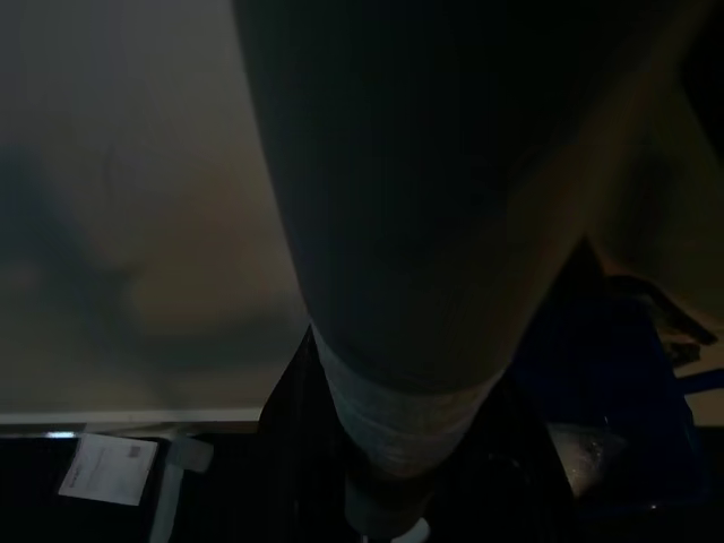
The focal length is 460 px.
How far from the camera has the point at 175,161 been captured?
0.838ft

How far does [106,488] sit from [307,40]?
0.70 meters

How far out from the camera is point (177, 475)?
0.61 metres

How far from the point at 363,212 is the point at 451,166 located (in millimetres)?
13

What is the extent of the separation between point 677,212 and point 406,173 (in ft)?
2.90

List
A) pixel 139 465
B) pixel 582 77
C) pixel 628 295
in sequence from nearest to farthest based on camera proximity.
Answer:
pixel 582 77 → pixel 139 465 → pixel 628 295

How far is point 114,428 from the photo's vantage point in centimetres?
61.4

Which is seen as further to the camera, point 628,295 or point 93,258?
point 628,295

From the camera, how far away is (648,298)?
36.46 inches

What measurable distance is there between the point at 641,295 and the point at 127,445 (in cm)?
94.3

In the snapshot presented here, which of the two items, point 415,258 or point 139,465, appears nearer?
point 415,258

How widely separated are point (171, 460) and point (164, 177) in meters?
0.49

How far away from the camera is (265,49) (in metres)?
0.07

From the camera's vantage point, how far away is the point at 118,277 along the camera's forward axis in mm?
348

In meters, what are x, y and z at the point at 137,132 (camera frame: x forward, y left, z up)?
(0.241, 0.121, 0.072)

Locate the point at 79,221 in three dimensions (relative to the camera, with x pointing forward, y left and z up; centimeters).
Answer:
(29.6, 18.6, 3.2)

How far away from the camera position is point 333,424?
0.215 ft

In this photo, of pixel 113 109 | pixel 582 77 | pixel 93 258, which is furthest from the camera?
pixel 93 258

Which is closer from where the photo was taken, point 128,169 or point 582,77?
point 582,77

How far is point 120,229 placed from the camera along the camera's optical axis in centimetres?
30.4

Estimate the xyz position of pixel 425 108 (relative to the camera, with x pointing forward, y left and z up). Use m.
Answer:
(0.058, -0.007, 0.020)

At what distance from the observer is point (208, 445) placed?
0.62 meters
